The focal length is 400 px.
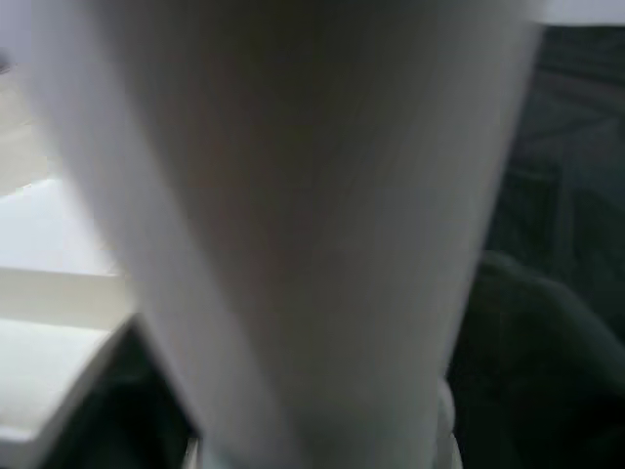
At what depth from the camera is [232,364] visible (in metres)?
0.066

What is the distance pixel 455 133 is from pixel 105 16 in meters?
0.070

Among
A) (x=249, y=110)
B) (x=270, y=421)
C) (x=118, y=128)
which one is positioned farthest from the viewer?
(x=118, y=128)

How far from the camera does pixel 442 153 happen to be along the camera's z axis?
0.207ft

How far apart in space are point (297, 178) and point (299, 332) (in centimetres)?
2.5

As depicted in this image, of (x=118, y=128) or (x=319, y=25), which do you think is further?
(x=118, y=128)

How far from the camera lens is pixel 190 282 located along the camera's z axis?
6.5cm

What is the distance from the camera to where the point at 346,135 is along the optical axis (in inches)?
2.03

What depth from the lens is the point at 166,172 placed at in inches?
2.55

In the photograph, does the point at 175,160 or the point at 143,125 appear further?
the point at 143,125

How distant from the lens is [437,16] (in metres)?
0.079

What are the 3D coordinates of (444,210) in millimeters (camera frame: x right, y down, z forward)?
(21, -3, 62)

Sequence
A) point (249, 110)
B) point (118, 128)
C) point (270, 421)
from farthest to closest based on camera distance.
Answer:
point (118, 128), point (270, 421), point (249, 110)

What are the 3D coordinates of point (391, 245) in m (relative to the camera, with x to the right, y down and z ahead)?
(0.012, 0.003, 0.060)

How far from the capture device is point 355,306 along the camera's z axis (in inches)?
2.45

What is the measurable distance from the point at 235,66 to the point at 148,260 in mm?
46

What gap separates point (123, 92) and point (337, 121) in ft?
0.207

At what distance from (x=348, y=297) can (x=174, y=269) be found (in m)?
0.029

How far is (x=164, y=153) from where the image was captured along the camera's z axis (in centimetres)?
6.5

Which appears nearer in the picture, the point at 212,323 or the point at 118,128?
the point at 212,323

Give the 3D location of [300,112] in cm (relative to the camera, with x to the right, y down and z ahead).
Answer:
(-0.2, -1.4, 5.0)

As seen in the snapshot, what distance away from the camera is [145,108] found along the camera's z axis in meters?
0.074

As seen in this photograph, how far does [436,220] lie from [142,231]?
0.207 ft
